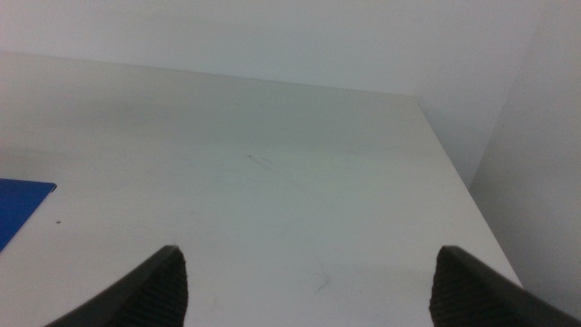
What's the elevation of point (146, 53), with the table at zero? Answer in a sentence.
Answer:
It's 2.3 centimeters up.
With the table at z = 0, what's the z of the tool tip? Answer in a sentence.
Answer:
The drop is 15.6 centimeters.
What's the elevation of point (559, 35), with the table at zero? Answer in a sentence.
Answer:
It's 13.5 centimeters up.
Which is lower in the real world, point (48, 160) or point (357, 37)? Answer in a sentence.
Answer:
It's point (48, 160).
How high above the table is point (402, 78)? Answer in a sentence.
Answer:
It's 2.9 centimeters up.
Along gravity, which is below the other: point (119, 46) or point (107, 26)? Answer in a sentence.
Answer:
Point (119, 46) is lower.
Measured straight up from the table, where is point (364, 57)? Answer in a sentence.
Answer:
It's 5.4 centimeters up.
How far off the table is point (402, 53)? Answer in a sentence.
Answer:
It's 6.8 centimeters up.
